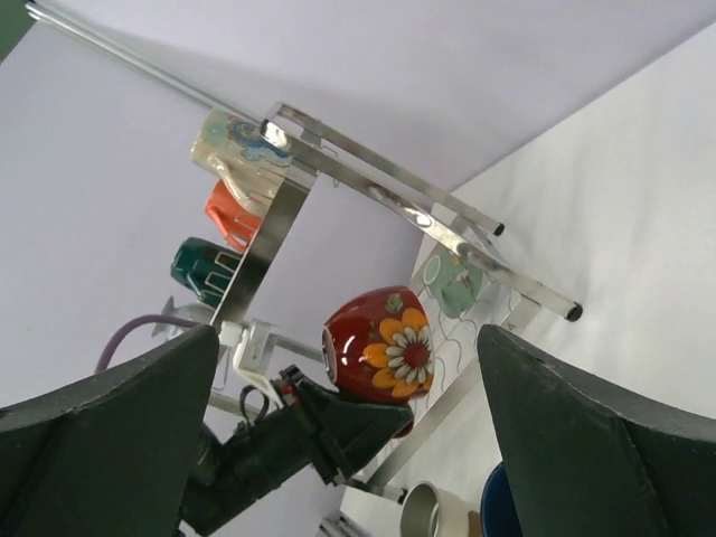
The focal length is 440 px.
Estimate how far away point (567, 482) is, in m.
0.088
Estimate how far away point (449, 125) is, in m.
0.819
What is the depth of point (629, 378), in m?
0.419
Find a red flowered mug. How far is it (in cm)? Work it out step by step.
Location: (376, 338)
Opposite edges: (368, 292), (386, 402)
Size in pixels = √((386 - 368)² + (402 - 292)²) = 111 px
Real size ≈ 9.8 cm
Depth = focal length × real size / size in pixels = 440 × 9.8 / 111 = 38.8 cm
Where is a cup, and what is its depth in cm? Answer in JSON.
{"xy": [449, 515], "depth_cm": 45.5}
